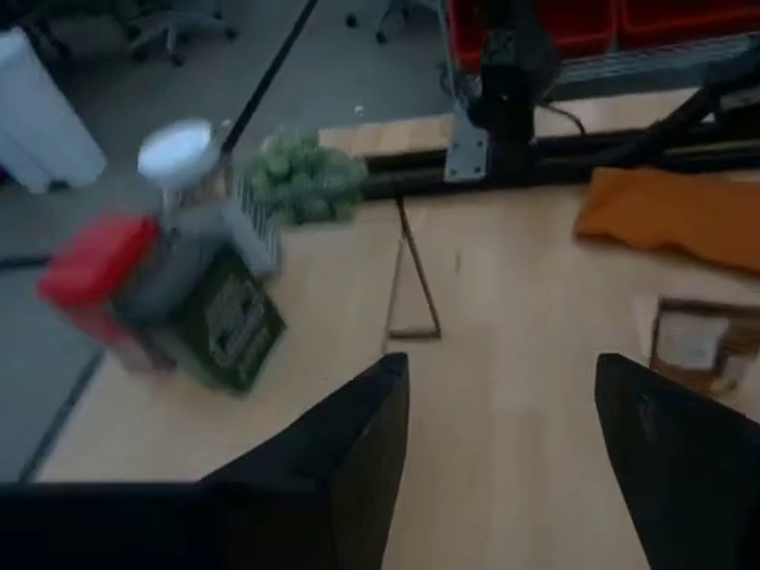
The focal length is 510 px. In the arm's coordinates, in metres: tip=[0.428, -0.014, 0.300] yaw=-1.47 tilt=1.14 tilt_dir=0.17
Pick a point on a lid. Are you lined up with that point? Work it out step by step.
Lid: pixel (97, 258)
Where the gripper would land if lowered straight down: below the picture
Gap right in the picture ~ -0.220 m
Gap up in the picture ~ 0.146 m
Picture right, in the arm's axes = (cos(yaw), sin(yaw)) = (cos(-1.47), sin(-1.47)) = (0.101, -0.995)
Picture up, in the arm's axes = (-sin(yaw), cos(yaw)) = (0.995, 0.101)
Move = gap right * picture right + gap up * picture up = -0.220 * (0.101, -0.995) + 0.146 * (0.995, 0.101) = (0.123, 0.234) m
Goal = tip + move = (0.428, -0.014) + (0.123, 0.234) = (0.551, 0.220) m
Distance to move = sqrt(0.123**2 + 0.234**2) = 0.264 m
Lined up (within 0.02 m)? 0.264 >= 0.02, so no
